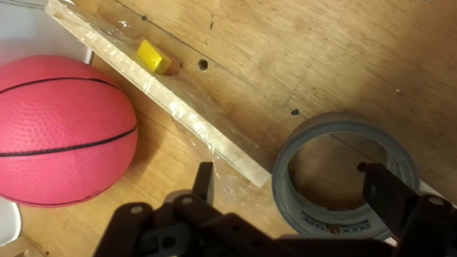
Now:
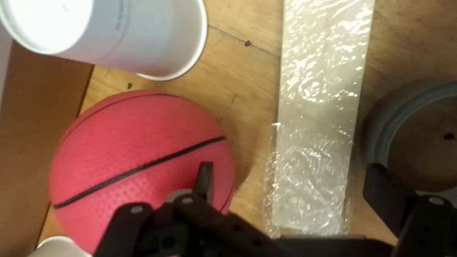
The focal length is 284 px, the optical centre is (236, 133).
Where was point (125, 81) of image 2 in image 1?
hidden
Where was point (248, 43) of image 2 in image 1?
[144, 18]
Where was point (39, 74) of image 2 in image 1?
out of view
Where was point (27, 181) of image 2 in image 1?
out of view
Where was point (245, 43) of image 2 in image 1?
[142, 18]
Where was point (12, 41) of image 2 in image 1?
out of view
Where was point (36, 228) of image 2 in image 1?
out of view
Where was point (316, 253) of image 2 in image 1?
on the gripper
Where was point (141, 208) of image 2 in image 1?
on the gripper
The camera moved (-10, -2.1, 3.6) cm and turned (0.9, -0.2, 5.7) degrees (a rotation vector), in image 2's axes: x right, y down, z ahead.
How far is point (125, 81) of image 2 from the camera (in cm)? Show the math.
Match in image 1: hidden, so can't triangulate
Estimated depth ≈ 25.5 cm
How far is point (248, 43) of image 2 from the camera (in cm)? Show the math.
Match in image 1: (144, 18)
Lens distortion: small
Corrected for the turn = (144, 18) rotated by (-0.9, 0.2, -5.7) degrees = (135, 33)
Parallax in x = 135 - 248 = -113 px
Pixels from centre = 135 - 236 = -101 px
Depth = (focal length × move right - pixels from centre × move ahead) / parallax = (284 × (-10) - (-101) × 3.6) / (-113) = (-2840 - (-363.6)) / (-113) = -2476.4 / (-113) = 21.9 cm
